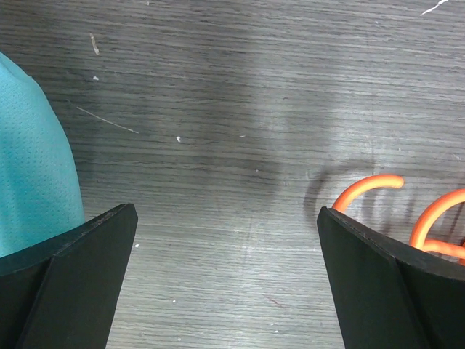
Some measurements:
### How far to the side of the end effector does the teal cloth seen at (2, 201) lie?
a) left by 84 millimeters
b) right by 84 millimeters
a) left by 84 millimeters

